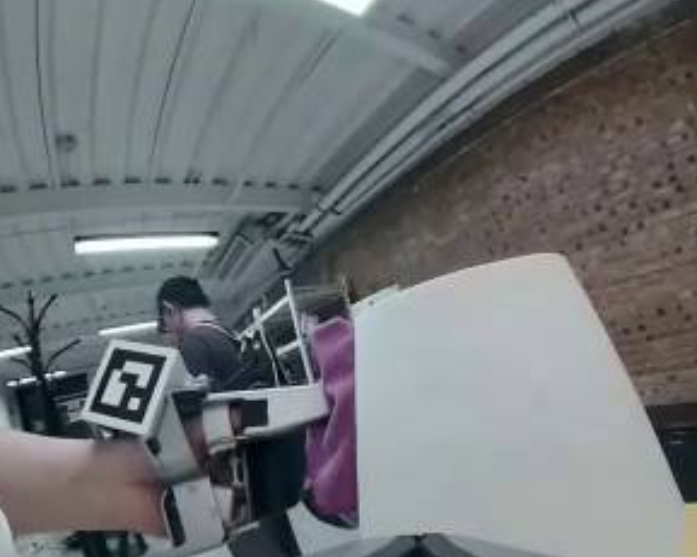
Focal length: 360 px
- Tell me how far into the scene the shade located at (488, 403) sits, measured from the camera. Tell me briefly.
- The camera is 0.15 metres from the shade located at (488, 403).
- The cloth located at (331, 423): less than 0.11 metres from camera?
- no
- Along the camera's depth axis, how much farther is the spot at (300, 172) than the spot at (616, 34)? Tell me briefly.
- Estimated 1.80 metres.
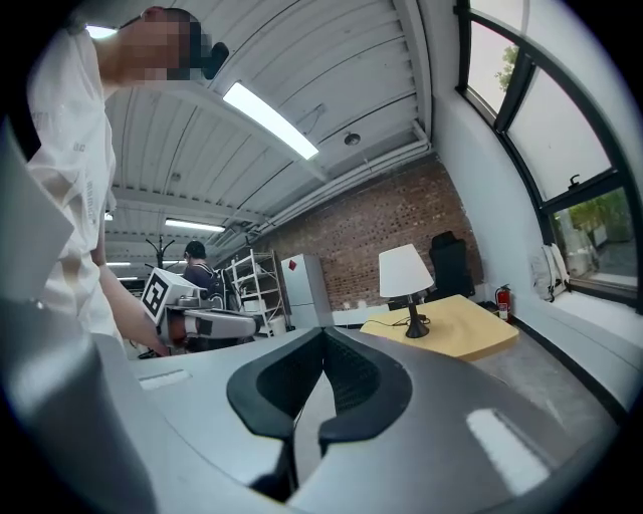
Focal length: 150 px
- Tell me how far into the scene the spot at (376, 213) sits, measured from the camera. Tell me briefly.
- The camera is 2.46 metres from the spot at (376, 213).
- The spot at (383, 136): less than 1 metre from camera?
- no
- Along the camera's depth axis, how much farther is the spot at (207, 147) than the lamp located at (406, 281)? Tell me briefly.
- Estimated 0.92 metres.
